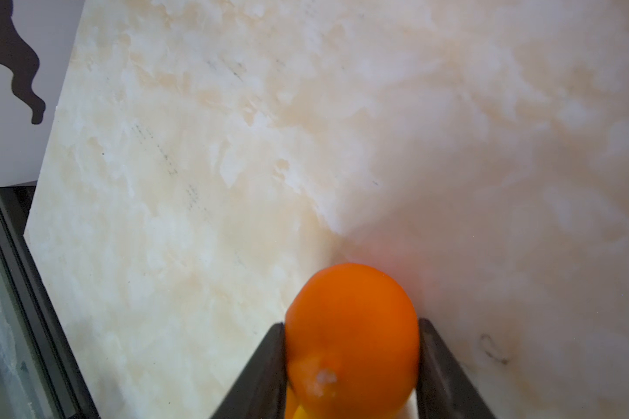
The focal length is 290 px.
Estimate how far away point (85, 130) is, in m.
0.20
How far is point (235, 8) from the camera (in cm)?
13.2
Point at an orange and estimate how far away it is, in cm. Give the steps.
Location: (352, 338)
Endpoints: (285, 349), (418, 343)
Apparent span = √((418 - 285)² + (349 - 343)²) = 133 px
Physical span ≈ 3.7 cm
Depth = focal length · physical span / apparent span = 290 · 3.7 / 133 = 8.1 cm
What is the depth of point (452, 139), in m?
0.09
